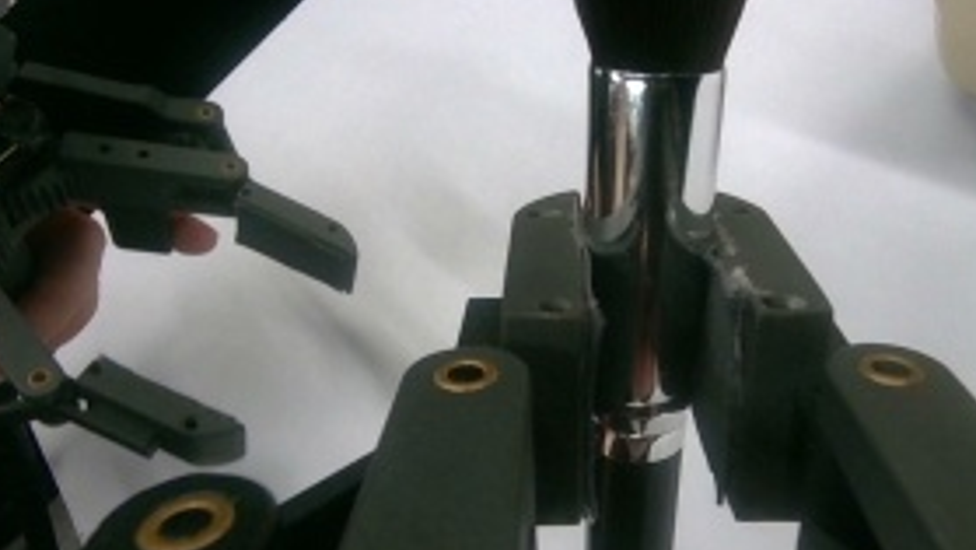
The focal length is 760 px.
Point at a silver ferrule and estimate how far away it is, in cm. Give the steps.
Location: (655, 110)
Opposite edges: (641, 423), (657, 76)
Apparent size = √((657 − 641)² + (423 − 76)²) = 347 px
Actual size ≈ 4.3 cm
Distance from the camera = focal length × actual size ÷ apparent size = 760 × 4.3 ÷ 347 = 9.4 cm
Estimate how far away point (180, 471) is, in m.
0.305
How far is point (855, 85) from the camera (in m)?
0.255
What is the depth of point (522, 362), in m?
0.075
